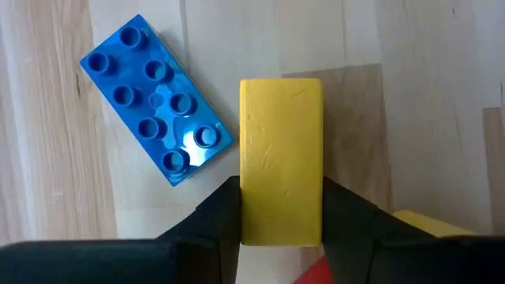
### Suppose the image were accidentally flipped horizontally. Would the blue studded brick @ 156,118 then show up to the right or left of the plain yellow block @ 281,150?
right

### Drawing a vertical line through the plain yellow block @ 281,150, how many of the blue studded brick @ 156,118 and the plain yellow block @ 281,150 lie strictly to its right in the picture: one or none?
none

